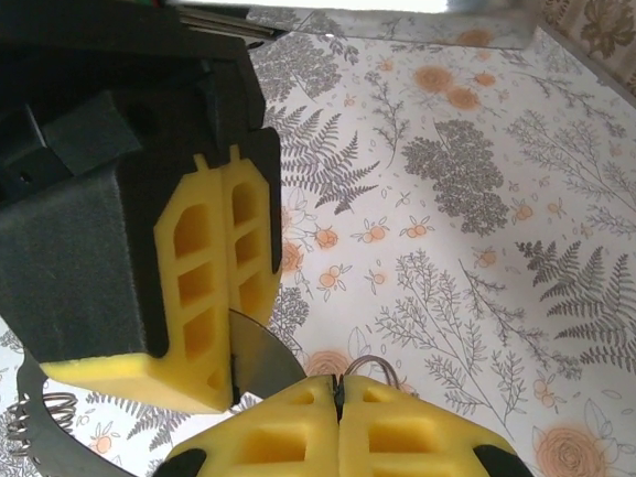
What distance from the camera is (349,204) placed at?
390mm

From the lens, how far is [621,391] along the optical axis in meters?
0.300

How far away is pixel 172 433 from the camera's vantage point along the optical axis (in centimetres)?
31.0

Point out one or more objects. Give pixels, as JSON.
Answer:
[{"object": "grey band", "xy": [269, 360]}]

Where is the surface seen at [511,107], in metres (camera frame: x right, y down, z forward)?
(0.199, -0.134, 0.431)

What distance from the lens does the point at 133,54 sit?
71mm

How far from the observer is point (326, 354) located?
0.328 meters

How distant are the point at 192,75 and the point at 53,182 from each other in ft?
0.110

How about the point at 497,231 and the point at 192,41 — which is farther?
the point at 497,231

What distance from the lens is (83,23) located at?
0.063m

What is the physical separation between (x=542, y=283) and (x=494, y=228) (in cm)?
6.0

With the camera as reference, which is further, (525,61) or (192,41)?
(525,61)

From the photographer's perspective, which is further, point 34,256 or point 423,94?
point 423,94

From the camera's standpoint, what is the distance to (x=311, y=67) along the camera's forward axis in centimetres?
47.7

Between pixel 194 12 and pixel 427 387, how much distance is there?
29.1cm

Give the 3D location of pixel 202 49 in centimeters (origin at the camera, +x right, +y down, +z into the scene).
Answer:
(-2.3, -3.7, 8.5)

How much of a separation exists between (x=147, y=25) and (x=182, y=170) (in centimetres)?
2.5

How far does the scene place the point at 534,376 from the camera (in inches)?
12.16
